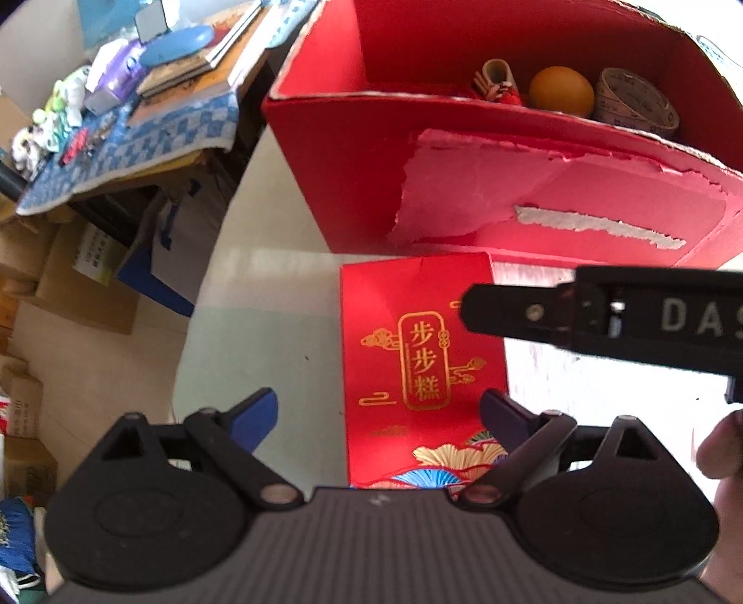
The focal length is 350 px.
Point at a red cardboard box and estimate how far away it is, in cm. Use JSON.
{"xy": [416, 374], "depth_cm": 16.0}
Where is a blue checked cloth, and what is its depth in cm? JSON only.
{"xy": [205, 124], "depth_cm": 30.1}
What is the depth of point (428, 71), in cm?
25.4
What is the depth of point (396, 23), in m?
0.213
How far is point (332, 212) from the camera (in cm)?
18.1
